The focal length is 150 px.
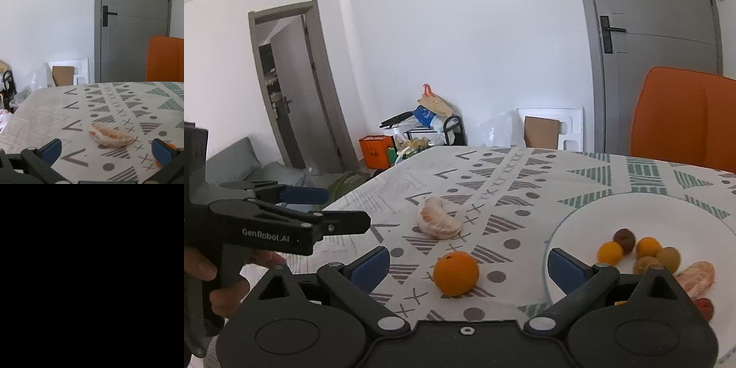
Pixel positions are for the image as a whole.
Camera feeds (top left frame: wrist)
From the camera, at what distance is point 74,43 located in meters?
1.56

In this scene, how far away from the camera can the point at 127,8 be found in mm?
1411

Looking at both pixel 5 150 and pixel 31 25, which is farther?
pixel 31 25

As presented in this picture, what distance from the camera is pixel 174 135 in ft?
0.85

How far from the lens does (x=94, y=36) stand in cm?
153.5

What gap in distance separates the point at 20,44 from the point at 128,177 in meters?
1.71

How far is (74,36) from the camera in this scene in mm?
1531

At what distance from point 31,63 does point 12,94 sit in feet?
1.38

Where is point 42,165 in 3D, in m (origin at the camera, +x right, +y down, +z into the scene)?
(-0.028, 0.040, 0.074)

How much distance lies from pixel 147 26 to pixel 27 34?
131.9 cm

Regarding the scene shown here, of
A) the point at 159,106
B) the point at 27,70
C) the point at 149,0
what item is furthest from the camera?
the point at 27,70

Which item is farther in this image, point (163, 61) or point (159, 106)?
point (163, 61)

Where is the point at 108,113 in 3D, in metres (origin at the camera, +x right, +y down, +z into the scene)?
(0.037, 0.048, 0.340)

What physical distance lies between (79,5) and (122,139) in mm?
1523

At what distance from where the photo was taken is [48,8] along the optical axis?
4.536ft

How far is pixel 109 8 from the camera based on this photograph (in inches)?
55.49

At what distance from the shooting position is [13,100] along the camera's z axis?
1.49 meters
